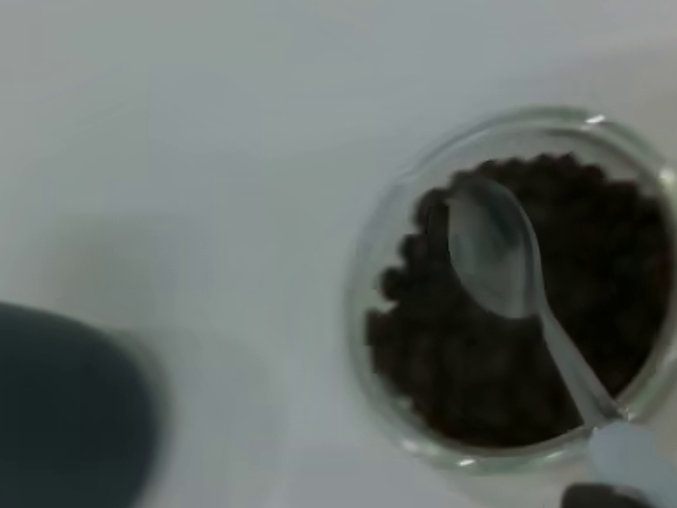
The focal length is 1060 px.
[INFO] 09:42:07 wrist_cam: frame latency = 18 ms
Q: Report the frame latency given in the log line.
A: 18 ms
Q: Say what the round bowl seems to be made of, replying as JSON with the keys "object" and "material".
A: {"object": "round bowl", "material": "clear glass or plastic"}
Q: Estimate depth: the point located at column 485, row 362. Round it.
A: Around 0.25 metres.
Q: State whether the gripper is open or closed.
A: I can't tell, because not enough of the gripper is clearly visible.
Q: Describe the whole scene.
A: A round, clear bowl holding many small, dark brown pieces sits on a pale surface, with a spoon resting on top of them. Part of a dark, rounded object shows at the lower left, and a small dark shape is at the bottom edge near the spoon's handle. The image is rather blurry.
